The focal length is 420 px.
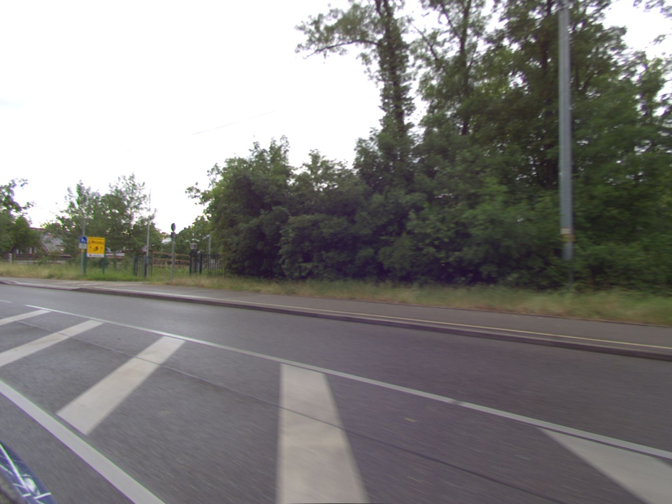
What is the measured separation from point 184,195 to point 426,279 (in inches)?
2323

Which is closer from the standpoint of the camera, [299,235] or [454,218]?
[454,218]

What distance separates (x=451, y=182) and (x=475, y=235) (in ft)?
8.91

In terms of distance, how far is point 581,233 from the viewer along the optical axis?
12.8 m

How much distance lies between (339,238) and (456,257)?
14.6 ft

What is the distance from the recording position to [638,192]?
12.5 meters

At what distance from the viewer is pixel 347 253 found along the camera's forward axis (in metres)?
15.8

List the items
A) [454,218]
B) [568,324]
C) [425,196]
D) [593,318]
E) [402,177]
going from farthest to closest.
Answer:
[402,177] → [425,196] → [454,218] → [593,318] → [568,324]

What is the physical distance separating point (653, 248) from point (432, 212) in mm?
6717

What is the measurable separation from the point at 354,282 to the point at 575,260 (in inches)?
284

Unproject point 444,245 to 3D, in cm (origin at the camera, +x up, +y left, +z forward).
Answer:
(19, -352, 1351)

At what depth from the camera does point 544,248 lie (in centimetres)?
1263

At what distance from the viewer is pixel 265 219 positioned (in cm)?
1867

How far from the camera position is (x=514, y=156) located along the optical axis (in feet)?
50.0

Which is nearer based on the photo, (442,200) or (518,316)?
(518,316)

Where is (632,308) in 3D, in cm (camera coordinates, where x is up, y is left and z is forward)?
(-116, -631, 885)

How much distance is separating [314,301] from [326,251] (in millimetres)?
3879

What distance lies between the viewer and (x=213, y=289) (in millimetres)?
17657

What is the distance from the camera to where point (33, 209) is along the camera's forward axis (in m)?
73.7

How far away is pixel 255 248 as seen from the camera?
18.9 m

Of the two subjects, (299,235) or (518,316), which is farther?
(299,235)

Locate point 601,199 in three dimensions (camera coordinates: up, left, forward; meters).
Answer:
(1.60, -8.36, 13.09)

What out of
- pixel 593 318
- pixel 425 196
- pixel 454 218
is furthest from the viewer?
pixel 425 196
